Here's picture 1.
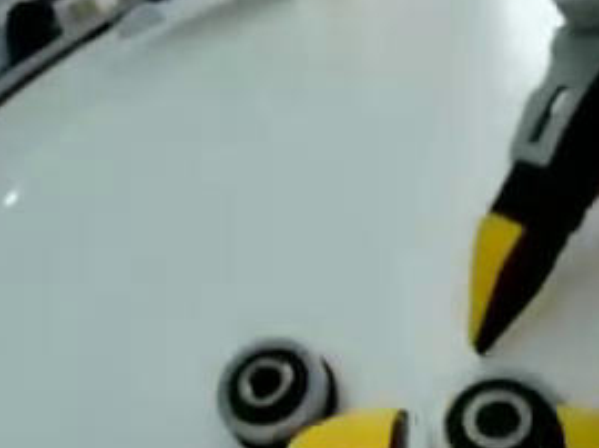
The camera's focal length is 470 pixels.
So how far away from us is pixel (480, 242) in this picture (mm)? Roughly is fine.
156 millimetres
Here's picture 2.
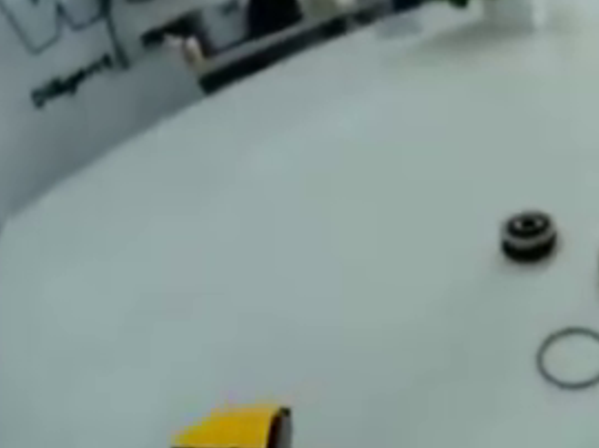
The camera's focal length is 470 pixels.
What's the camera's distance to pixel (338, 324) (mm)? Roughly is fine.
332 millimetres
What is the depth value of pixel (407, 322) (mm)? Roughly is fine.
308 millimetres
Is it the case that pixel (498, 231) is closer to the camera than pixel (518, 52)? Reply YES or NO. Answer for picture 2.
YES
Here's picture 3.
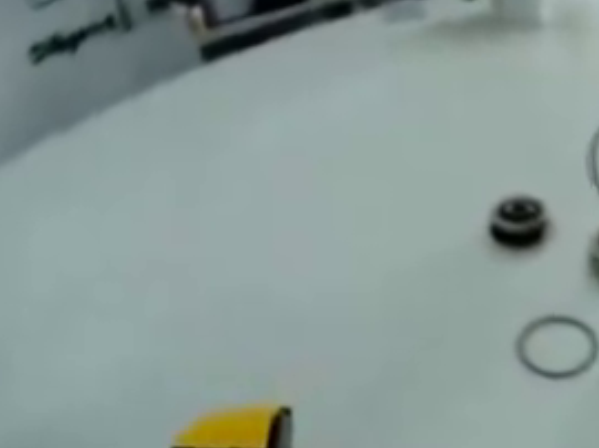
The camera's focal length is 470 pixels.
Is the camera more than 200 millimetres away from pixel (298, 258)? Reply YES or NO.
YES
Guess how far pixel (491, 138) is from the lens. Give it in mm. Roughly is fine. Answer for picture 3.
446 millimetres
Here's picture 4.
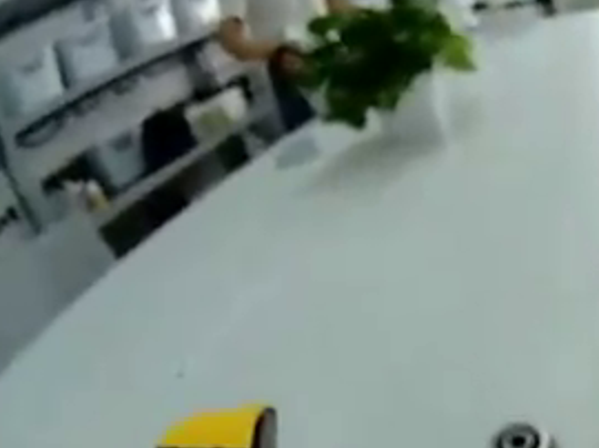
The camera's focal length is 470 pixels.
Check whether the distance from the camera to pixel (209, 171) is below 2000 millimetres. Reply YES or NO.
NO
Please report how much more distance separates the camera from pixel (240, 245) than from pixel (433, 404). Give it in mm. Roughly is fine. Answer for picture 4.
487 millimetres
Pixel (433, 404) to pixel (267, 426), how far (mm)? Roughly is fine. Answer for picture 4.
285 millimetres
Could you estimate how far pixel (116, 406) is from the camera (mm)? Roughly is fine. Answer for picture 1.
194 millimetres
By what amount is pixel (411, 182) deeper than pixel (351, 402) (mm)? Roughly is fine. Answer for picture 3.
171 millimetres
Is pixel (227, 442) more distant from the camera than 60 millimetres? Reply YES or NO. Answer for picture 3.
YES
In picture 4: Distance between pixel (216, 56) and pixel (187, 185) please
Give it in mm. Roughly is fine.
853 millimetres
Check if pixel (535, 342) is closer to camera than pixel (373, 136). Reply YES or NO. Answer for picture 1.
YES
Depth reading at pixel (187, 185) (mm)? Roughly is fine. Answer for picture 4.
2788 millimetres
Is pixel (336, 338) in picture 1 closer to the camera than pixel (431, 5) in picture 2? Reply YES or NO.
YES
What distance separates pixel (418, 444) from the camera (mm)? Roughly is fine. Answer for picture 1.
141 millimetres
